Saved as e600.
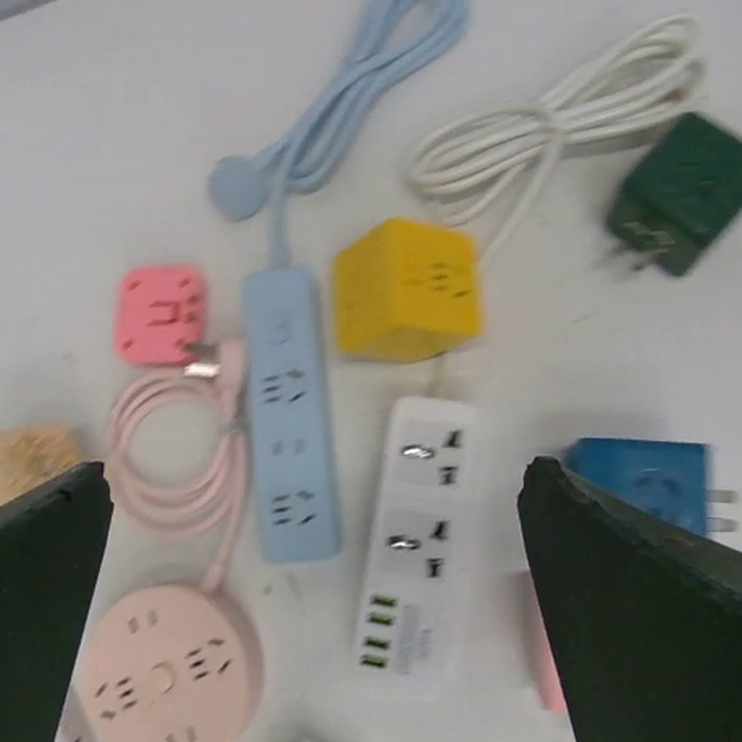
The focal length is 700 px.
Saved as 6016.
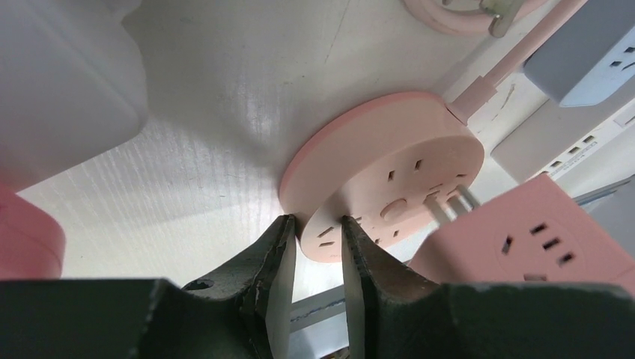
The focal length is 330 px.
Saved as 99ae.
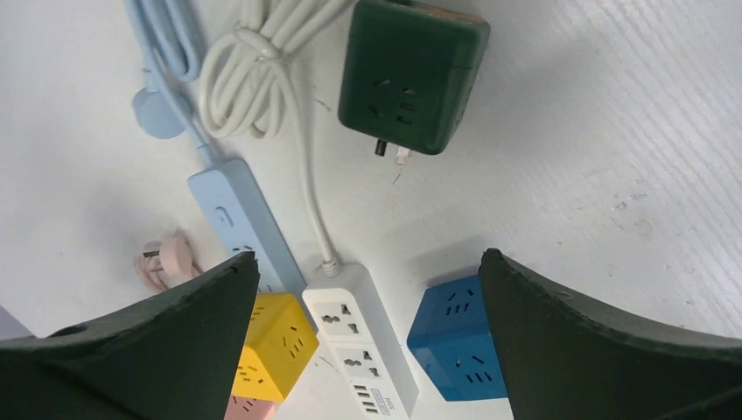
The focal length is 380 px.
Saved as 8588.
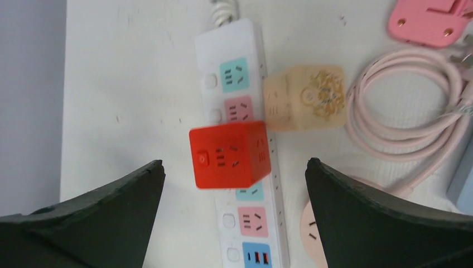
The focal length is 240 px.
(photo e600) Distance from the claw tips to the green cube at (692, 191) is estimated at 30.7 cm.
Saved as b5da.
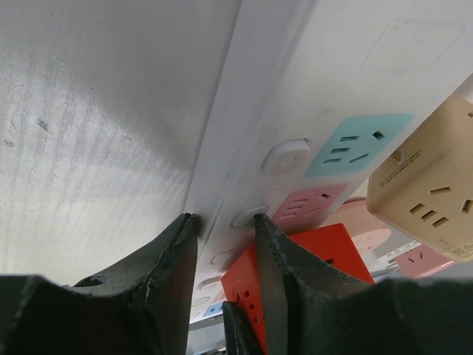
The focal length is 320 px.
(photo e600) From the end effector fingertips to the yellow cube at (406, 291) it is 22.3 cm.
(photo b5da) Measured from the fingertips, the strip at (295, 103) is 7.4 cm away.
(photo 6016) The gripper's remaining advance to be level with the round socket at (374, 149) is 0.7 cm.
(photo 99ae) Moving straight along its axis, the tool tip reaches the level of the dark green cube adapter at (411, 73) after 6.7 cm.
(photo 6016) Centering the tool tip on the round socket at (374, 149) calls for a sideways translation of 2.1 cm right.
